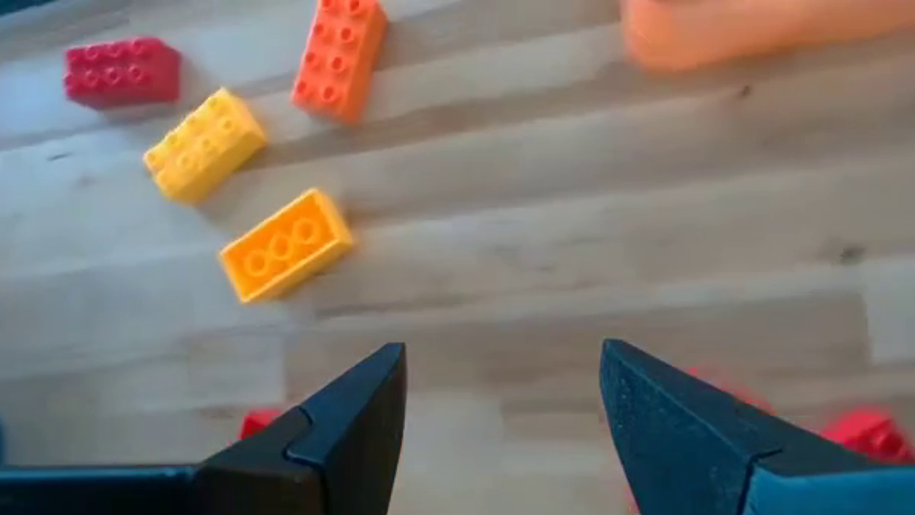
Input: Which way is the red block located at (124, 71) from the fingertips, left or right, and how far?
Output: Left by 21.3cm
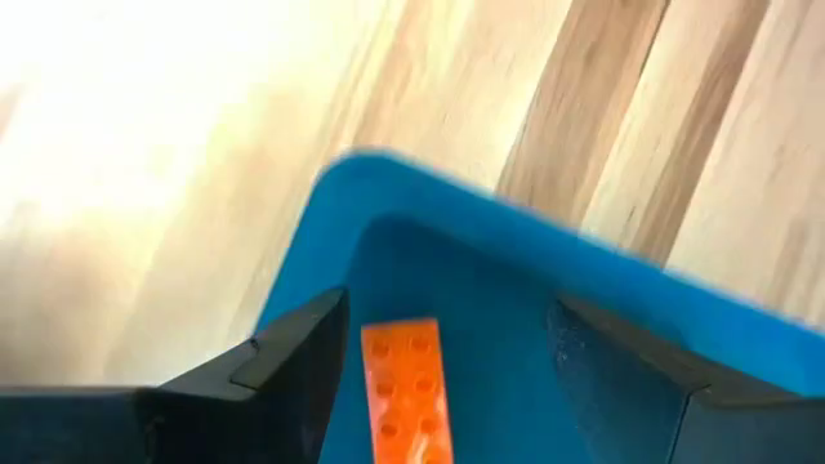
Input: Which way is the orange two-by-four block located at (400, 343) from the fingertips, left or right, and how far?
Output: Left by 1.6cm
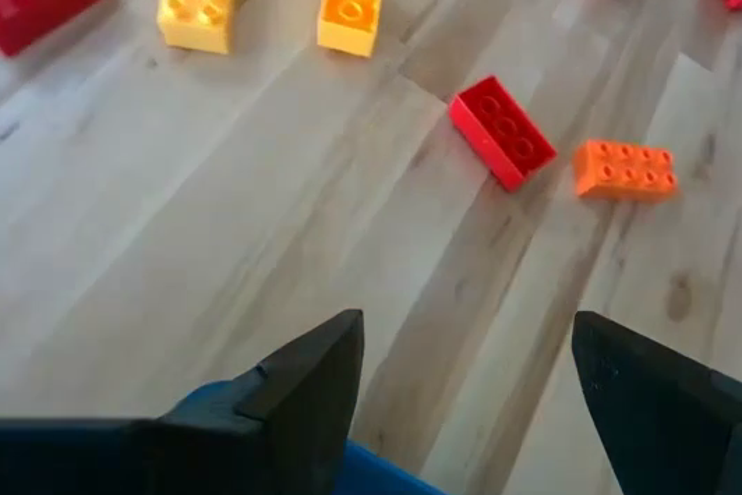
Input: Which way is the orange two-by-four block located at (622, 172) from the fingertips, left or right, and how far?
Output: Right by 10.6cm
